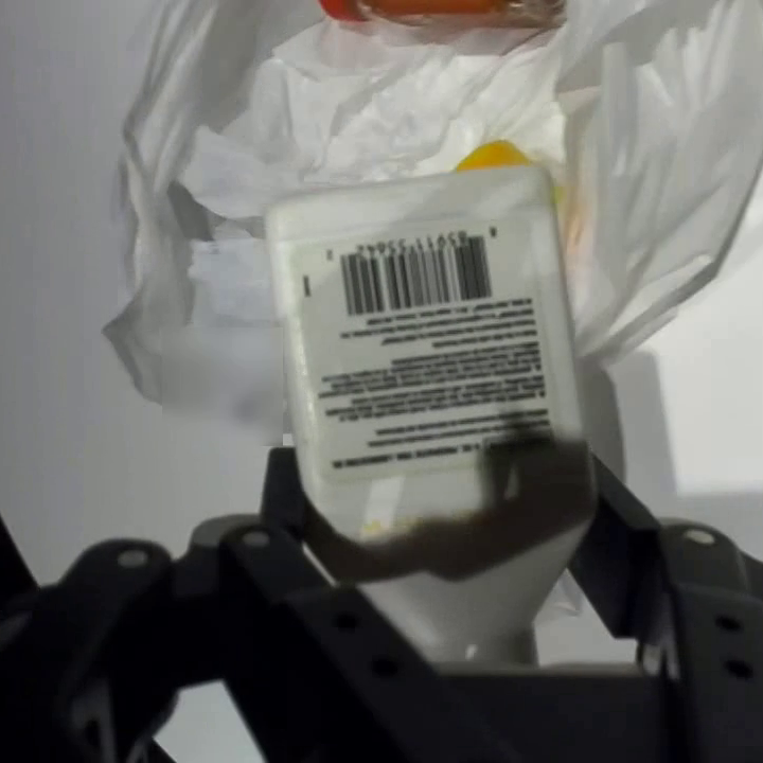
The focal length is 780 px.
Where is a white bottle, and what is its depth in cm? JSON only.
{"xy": [417, 261], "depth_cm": 14.4}
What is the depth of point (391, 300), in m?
0.144
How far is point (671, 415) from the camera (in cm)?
32.4
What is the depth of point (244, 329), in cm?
42.3
